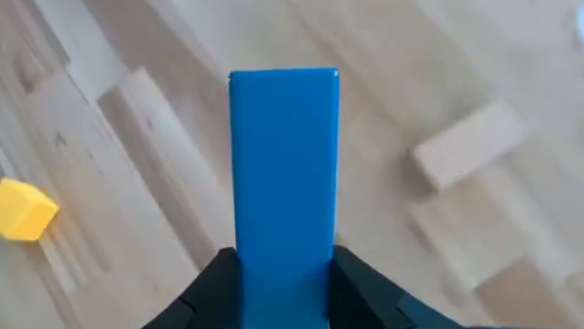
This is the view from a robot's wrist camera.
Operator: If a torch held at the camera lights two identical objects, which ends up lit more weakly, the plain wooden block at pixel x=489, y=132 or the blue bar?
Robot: The plain wooden block
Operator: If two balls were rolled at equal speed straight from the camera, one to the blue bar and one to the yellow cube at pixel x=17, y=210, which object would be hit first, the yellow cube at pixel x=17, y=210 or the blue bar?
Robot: The blue bar
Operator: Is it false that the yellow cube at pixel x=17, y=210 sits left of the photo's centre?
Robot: No
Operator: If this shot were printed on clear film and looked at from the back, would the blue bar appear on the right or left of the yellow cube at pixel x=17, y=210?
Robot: Left
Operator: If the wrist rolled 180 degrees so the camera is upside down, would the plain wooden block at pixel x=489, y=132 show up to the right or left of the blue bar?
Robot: Left
